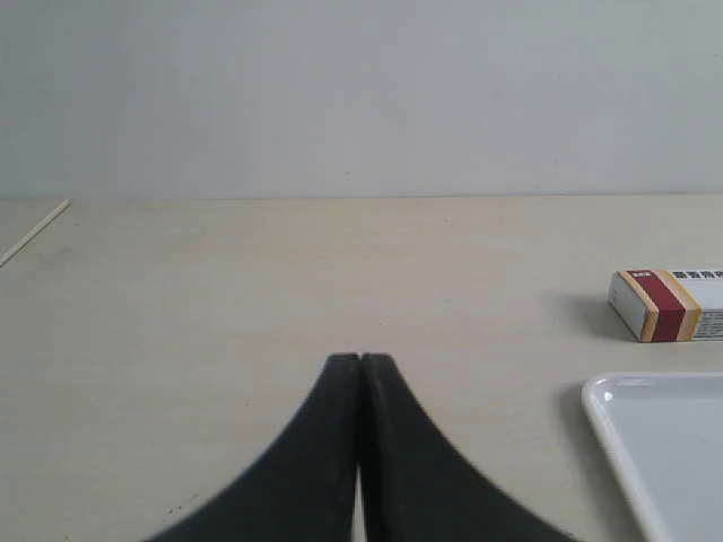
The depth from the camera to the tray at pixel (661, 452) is 13.3 in.
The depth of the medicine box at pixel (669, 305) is 16.2 in.
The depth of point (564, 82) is 23.5 in.
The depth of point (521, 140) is 24.9 in.
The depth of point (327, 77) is 23.6 in.
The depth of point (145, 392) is 15.6 in.
